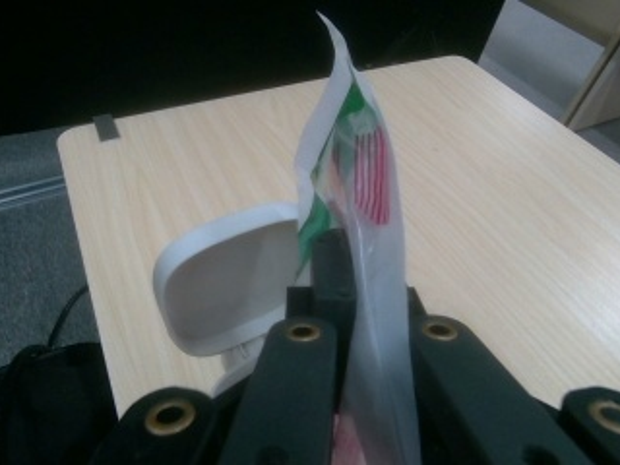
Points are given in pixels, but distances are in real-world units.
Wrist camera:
**Question:** need distance the spot at pixel (560, 93) to the spot at pixel (464, 128)
Tell me briefly.
**Answer:** Somewhere around 1.686 meters.

**Question:** closer to camera: the spot at pixel (30, 157) or the spot at pixel (115, 74)? Tell me briefly.
**Answer:** The spot at pixel (115, 74), it seems.

**Question:** Does the spot at pixel (355, 20) appear deeper in the image than the spot at pixel (24, 55)? Reply YES or NO.
**Answer:** YES

**Question:** Can you tell how far the spot at pixel (464, 128) is from the camera? Tell me briefly.
**Answer:** Somewhere near 0.530 meters.

**Question:** Which has the larger depth value, the spot at pixel (560, 93) or the spot at pixel (22, 186)? Answer in a sentence.
**Answer:** The spot at pixel (560, 93) is the more distant one.

